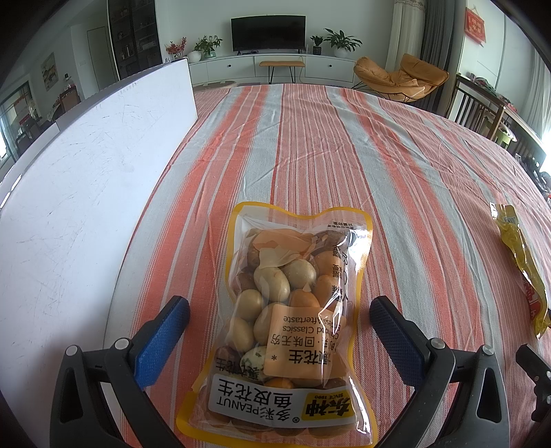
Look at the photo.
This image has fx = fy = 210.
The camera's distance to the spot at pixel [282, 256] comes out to 10 cm.
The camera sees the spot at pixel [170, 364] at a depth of 9 cm.
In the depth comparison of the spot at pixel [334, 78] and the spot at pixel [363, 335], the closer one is the spot at pixel [363, 335].
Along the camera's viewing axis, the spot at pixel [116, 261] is 12 cm out.
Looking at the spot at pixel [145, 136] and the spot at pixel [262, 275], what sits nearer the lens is the spot at pixel [262, 275].
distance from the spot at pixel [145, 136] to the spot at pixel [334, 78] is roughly 258 cm
